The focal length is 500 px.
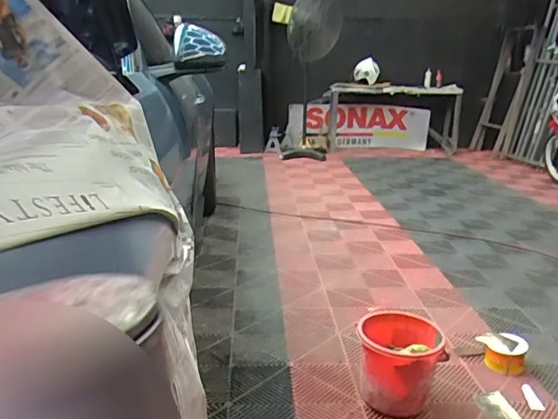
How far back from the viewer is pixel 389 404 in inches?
55.67

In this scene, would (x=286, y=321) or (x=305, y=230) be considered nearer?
(x=286, y=321)

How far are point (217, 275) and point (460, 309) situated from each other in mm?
1092

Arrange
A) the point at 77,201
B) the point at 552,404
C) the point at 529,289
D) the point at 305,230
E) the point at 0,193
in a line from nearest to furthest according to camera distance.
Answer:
the point at 0,193 → the point at 77,201 → the point at 552,404 → the point at 529,289 → the point at 305,230

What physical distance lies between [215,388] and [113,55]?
1.01m

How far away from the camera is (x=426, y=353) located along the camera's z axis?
1.37 m

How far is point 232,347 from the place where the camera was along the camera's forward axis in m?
1.79

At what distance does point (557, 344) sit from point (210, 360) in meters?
1.32

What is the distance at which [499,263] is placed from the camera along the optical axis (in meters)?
2.61

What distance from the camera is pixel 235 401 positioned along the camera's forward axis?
4.925 feet

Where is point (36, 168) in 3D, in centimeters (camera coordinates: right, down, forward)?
(-23.0, -3.9, 47.0)

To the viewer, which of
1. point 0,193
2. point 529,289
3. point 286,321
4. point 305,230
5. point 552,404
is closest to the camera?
point 0,193

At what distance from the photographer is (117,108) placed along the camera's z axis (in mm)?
815

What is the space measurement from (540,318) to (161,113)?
1.80 meters

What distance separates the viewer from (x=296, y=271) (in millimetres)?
2451

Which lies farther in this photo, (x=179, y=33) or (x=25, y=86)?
(x=179, y=33)

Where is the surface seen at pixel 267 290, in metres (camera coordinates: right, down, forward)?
(-0.050, 0.366, 2.233)

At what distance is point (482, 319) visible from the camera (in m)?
2.08

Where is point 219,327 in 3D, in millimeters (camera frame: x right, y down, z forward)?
(-231, 454, 1908)

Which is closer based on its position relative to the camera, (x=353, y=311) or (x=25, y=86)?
(x=25, y=86)

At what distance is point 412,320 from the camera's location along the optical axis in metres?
1.59

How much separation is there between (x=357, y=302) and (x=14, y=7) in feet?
5.57

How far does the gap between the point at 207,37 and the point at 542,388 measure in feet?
5.42
